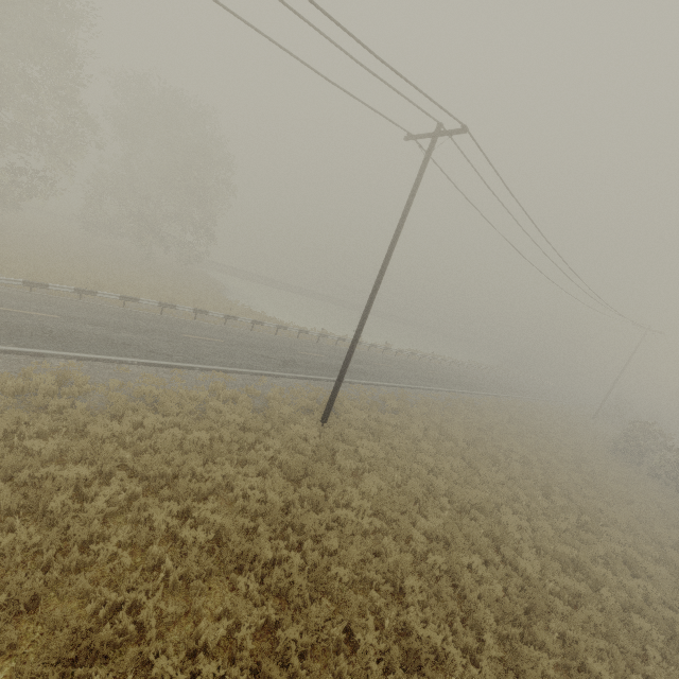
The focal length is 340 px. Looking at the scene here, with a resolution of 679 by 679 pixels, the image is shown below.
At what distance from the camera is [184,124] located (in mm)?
30609

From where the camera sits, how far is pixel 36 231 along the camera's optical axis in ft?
97.8

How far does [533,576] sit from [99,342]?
17287mm

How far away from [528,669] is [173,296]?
27.5 m

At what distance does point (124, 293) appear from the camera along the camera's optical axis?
2178cm

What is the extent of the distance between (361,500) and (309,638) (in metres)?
3.74

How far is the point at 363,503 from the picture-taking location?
388 inches

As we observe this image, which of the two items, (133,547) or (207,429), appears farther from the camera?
(207,429)

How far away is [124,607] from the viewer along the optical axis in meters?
5.50

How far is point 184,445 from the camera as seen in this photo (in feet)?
33.0

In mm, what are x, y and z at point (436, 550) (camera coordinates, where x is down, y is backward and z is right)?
(5932, -9562, 2734)

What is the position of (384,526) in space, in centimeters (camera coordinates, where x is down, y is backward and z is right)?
(537, -974, 129)

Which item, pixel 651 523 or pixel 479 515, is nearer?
pixel 479 515

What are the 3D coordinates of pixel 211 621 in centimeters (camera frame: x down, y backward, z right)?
(505, -608, -229)

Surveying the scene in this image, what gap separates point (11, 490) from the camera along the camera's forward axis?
6746mm

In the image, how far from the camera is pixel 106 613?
5.57 metres

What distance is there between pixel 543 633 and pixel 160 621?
8060mm

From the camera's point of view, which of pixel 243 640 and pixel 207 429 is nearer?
pixel 243 640

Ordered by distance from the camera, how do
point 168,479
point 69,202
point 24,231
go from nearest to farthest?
point 168,479 < point 24,231 < point 69,202

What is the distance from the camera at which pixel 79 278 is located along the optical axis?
68.6 feet

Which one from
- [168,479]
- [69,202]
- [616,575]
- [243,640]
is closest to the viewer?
[243,640]

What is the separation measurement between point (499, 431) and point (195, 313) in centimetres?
2148
